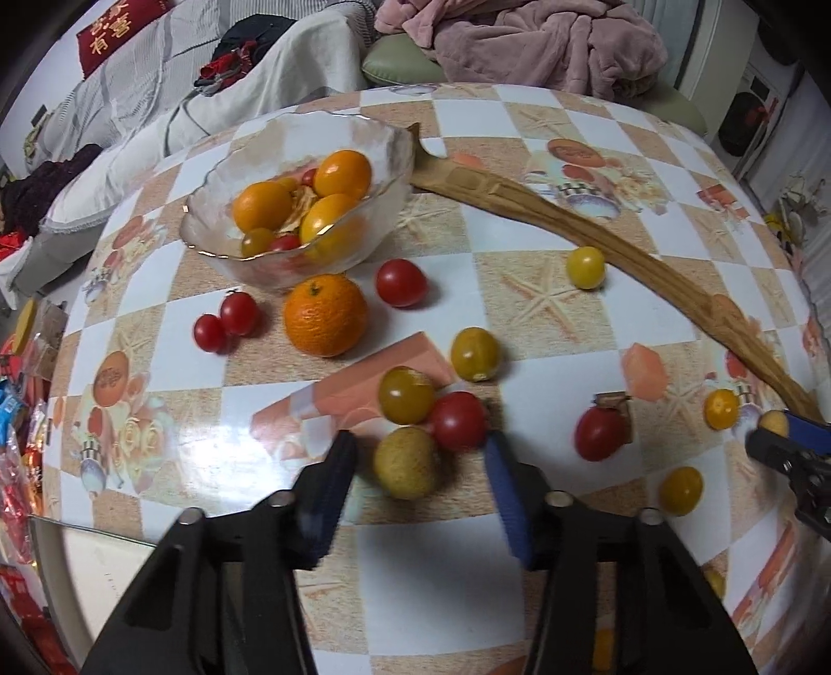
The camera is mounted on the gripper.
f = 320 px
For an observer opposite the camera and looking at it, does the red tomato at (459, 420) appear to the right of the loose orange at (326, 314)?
no
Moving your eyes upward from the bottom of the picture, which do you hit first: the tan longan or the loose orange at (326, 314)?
the tan longan
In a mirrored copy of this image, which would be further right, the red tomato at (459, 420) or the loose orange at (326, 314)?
the loose orange
